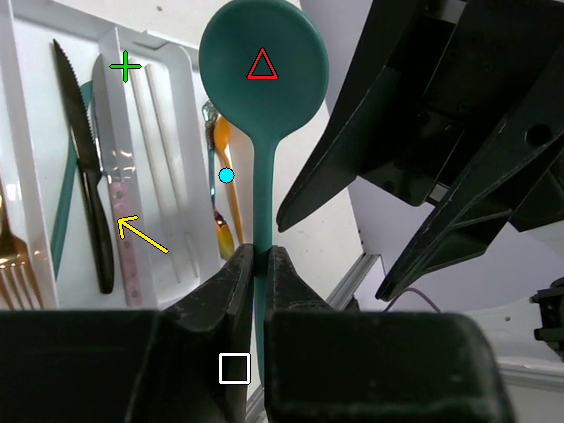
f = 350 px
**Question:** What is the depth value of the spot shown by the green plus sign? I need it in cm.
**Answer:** 34.3

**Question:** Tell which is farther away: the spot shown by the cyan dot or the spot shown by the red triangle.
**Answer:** spot shown by the cyan dot

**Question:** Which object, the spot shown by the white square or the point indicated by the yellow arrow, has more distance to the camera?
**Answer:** point indicated by the yellow arrow

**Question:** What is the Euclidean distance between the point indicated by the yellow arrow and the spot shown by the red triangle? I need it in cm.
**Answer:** 25.9

